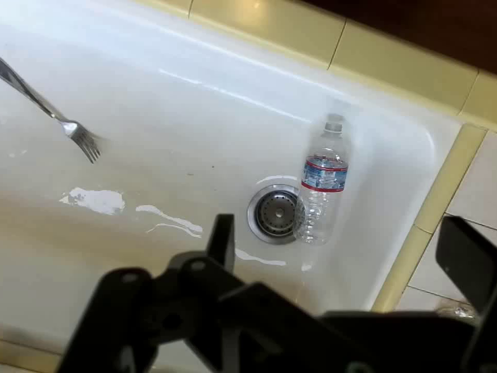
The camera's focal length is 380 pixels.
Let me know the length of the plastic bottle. 21.5 centimetres
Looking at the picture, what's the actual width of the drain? 8.1 centimetres
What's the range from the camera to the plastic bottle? 56.7 centimetres
